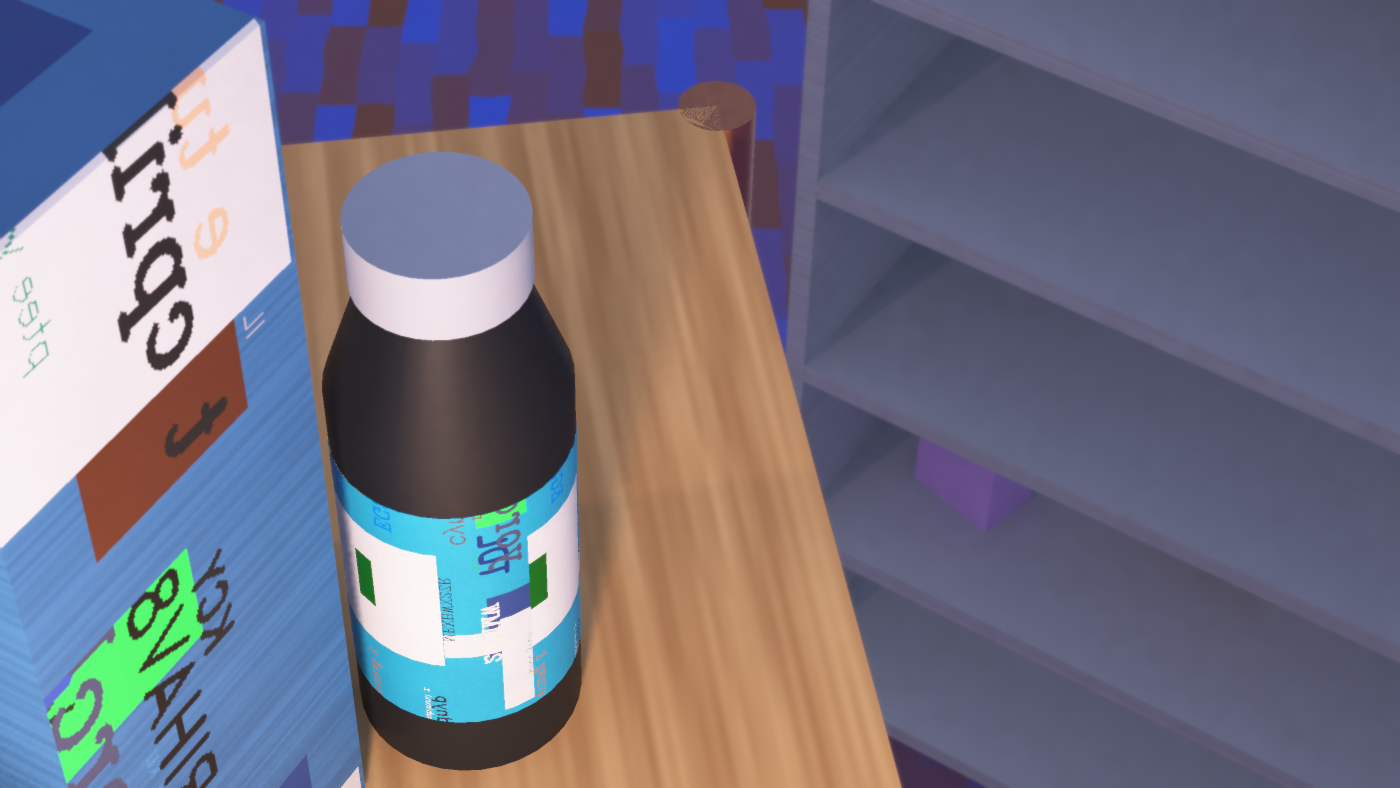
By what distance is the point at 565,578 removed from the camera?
1.432 ft

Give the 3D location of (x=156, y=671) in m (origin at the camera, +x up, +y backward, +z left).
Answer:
(-0.041, -0.367, 0.081)

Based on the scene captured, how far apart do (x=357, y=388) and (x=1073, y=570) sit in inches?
58.06

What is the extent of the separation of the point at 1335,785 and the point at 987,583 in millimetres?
286

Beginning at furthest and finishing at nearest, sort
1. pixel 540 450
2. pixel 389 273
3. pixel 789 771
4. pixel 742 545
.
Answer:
pixel 742 545
pixel 789 771
pixel 540 450
pixel 389 273

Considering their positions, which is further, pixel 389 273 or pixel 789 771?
pixel 789 771

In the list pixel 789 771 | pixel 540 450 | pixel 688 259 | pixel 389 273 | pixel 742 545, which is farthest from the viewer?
pixel 688 259

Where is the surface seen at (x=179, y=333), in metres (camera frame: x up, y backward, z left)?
(0.008, -0.337, 0.071)

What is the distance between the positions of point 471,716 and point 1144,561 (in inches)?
56.73

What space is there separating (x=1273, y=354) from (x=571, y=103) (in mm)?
1127

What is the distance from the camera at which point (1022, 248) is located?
5.132ft

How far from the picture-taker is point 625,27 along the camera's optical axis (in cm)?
257.5

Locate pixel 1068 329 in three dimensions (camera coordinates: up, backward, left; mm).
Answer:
(46, -1760, -263)

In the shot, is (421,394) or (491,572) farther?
(491,572)

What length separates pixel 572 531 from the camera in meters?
0.432

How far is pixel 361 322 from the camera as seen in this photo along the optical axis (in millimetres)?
393

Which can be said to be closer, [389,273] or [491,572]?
[389,273]

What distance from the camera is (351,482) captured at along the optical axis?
0.411m

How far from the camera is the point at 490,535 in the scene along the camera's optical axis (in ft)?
1.350

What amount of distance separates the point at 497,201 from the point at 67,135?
0.305 feet

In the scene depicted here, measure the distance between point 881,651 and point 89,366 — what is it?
1697 mm

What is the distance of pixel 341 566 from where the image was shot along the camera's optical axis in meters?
0.491

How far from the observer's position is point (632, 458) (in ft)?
1.683
